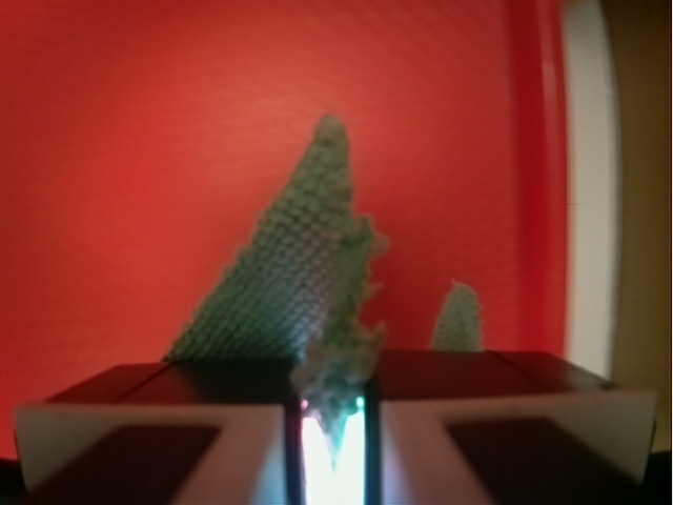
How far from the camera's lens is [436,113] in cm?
14.9

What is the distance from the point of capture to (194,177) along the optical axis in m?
0.14

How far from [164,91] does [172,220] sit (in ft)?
0.17

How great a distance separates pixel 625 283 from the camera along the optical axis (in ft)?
0.58

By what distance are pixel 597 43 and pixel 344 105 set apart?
0.13m

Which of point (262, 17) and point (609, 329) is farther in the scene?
point (609, 329)

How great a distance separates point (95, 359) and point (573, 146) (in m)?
0.25

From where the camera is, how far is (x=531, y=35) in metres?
0.14

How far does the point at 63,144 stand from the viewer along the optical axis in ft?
0.45

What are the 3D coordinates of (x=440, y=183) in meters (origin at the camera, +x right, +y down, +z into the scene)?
(0.054, -0.033, 0.155)

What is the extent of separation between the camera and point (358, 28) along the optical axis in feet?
0.45

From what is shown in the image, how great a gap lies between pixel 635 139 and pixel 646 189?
0.03m

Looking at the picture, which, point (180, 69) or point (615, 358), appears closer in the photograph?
point (180, 69)

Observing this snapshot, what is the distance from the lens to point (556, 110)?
148 mm

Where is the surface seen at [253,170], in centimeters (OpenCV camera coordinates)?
(-2.8, -3.7, 14.7)

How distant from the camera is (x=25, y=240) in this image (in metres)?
0.14
